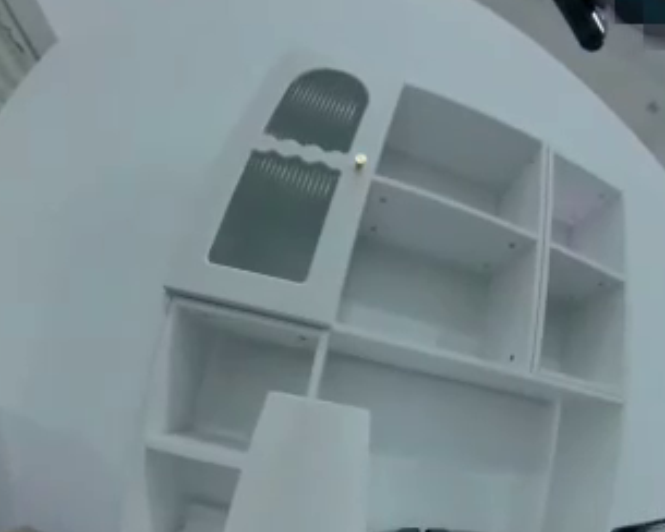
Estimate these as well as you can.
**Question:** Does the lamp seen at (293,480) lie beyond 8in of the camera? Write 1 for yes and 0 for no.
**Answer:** 1

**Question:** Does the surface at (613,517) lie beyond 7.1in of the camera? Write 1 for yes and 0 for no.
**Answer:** 1

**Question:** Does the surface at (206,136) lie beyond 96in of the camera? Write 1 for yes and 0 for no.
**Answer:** 0

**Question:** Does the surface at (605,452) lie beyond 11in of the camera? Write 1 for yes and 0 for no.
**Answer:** 1

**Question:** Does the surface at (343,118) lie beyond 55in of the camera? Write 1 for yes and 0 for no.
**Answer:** 0

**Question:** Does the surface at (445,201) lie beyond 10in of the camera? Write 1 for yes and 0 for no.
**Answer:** 1

